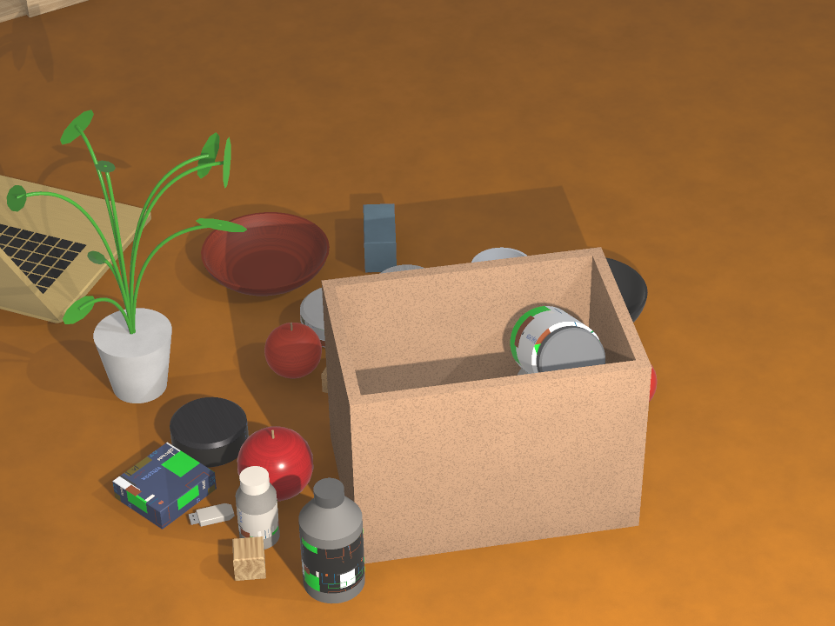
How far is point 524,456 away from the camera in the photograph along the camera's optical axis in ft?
6.303

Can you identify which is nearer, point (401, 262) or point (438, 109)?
point (401, 262)

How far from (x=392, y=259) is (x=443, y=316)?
328 mm

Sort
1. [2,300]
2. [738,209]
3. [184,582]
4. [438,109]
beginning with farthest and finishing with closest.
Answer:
1. [438,109]
2. [738,209]
3. [2,300]
4. [184,582]

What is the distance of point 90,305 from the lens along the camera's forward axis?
2.063m

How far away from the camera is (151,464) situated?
2059 millimetres

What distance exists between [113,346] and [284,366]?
19.4 cm

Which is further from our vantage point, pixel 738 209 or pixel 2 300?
pixel 738 209

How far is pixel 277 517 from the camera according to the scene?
1986 mm

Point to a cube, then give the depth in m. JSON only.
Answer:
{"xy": [249, 558], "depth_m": 1.942}

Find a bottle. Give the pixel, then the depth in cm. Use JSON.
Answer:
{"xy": [257, 506], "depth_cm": 195.6}

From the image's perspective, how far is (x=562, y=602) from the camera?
1931 mm

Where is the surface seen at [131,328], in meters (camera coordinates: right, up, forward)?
(-0.321, -0.017, 2.145)

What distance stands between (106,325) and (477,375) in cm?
42.7

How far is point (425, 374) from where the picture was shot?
2.081 m

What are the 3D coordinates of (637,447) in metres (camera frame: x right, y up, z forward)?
(0.223, -0.137, 1.942)

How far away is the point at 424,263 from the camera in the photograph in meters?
2.375

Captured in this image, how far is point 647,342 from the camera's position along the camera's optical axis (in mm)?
2249

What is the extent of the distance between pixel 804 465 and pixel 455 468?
0.419m
